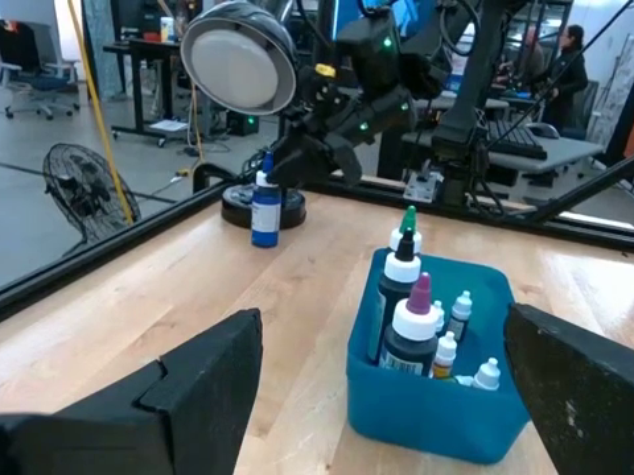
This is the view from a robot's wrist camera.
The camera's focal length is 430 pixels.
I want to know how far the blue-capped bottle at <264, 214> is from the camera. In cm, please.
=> I'd estimate 55.0 cm.
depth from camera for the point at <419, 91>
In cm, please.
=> It's about 54.2 cm away.
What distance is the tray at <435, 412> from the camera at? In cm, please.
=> 26.6 cm, roughly.
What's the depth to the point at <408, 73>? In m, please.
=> 0.526 m.
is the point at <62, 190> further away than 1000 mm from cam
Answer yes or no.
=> yes
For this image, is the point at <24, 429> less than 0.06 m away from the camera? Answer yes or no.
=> yes
